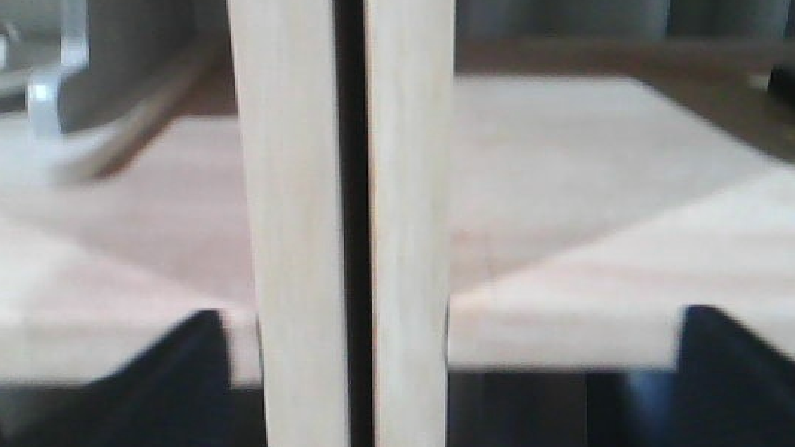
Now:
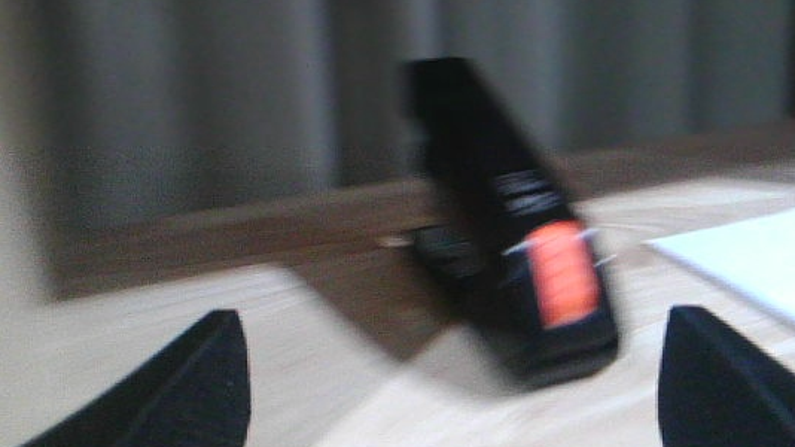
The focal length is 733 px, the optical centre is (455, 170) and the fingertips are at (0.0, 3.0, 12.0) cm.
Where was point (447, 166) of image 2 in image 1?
out of view
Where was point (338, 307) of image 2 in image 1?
[707, 116]
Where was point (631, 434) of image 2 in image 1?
out of view
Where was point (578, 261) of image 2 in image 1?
out of view
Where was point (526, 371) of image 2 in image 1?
out of view
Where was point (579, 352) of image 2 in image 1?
out of view
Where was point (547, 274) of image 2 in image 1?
out of view
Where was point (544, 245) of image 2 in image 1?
out of view
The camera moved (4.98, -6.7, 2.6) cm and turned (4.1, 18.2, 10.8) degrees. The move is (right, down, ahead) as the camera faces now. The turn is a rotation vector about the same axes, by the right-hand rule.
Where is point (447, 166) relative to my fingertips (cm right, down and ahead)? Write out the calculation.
Same point in image 1: out of view, so can't triangulate
Estimated depth ≈ 28.9 cm
Right of the camera = (x - centre x) * depth / focal length = (447 - 455) * 28.9 / 733 = -0.3 cm
Down from the camera = (y - centre y) * depth / focal length = (166 - 170) * 28.9 / 733 = -0.2 cm
Offset = (right, down, depth) - fingertips = (-0.3, -0.2, 28.9) - (0.0, 3.0, 12.0) = (-0.3, -3.2, 16.9) cm
Between the fingers? no
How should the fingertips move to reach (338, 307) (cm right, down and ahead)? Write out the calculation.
Same point in image 1: (707, 116)
Lens distortion: small
Without the rotation = (707, 116) rotated by (-4.1, -18.2, -10.8) degrees = (457, 148)
Disparity in y = 148 - 307 = -159 px
Pixels from centre = 148 - 170 = -22 px
Depth = (focal length * move down - pixels from centre * move ahead) / disparity = (733 * (-6.7) - (-22) * 2.6) / (-159) = (-4911.1 - (-57.2)) / (-159) = -4853.9 / (-159) = 30.5 cm
Right of the camera = (x - centre x) * depth / focal length = (338 - 455) * 30.5 / 733 = -4.9 cm
Down from the camera = (y - centre y) * depth / focal length = (307 - 170) * 30.5 / 733 = 5.7 cm
Offset = (right, down, depth) - fingertips = (-4.9, 5.7, 30.5) - (0.0, 3.0, 12.0) = (-4.9, 2.7, 18.5) cm
Between the fingers? no
